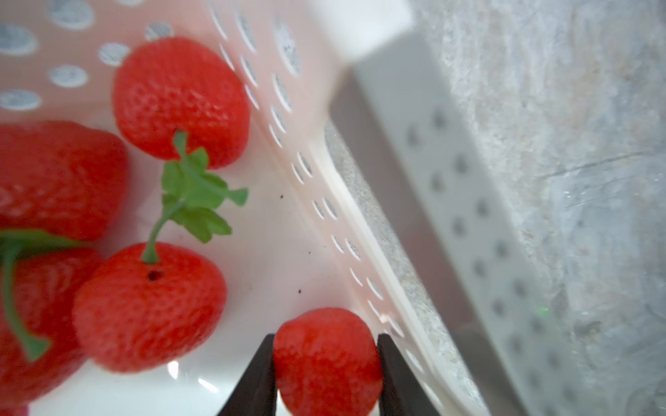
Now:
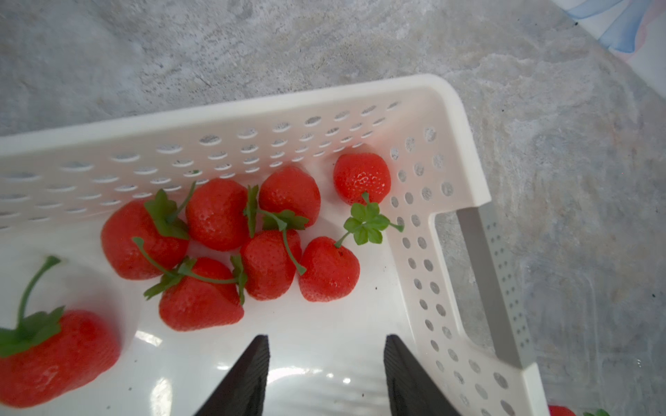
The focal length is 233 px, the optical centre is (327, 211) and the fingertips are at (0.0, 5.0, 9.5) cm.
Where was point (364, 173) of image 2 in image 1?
[161, 91]
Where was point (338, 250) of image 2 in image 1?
[147, 270]
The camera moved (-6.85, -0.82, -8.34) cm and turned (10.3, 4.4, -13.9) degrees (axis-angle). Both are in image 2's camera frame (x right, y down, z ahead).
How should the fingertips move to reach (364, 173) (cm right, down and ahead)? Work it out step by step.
Match in image 1: (161, 91)
Lens distortion: small
Without the rotation = (161, 91) rotated by (-10.3, -4.4, 13.9) degrees = (177, 99)
Parallax in x = 177 − 364 = -187 px
Pixels from centre = 177 − 327 = -150 px
Depth = (focal length × move right − pixels from centre × move ahead) / parallax = (233 × (-6.85) − (-150) × (-8.34)) / (-187) = (-1596.05 − 1251) / (-187) = -2847.05 / (-187) = 15.2 cm
Right of the camera ≈ 2.4 cm
Down from the camera ≈ -2.3 cm
Offset = (right, down, depth) − fingertips = (2.4, -2.3, 15.2) − (0.0, 5.0, 9.5) = (2.4, -7.3, 5.7) cm
Between the fingers? no
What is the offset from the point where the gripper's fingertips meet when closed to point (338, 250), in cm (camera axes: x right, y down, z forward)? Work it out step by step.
Match in image 1: (147, 270)
Lens distortion: small
Without the rotation = (147, 270) rotated by (-10.3, -4.4, 13.9) degrees = (91, 268)
Parallax in x = 91 − 338 = -247 px
Pixels from centre = 91 − 327 = -236 px
Depth = (focal length × move right − pixels from centre × move ahead) / parallax = (233 × (-6.85) − (-236) × (-8.34)) / (-247) = (-1596.05 − 1968.24) / (-247) = -3564.29 / (-247) = 14.4 cm
Right of the camera = (x − centre x) × depth / focal length = (338 − 327) × 14.4 / 233 = 0.7 cm
Down from the camera = (y − centre y) × depth / focal length = (250 − 211) × 14.4 / 233 = 2.4 cm
Offset = (right, down, depth) − fingertips = (0.7, 2.4, 14.4) − (0.0, 5.0, 9.5) = (0.7, -2.6, 4.9) cm
Between the fingers? no
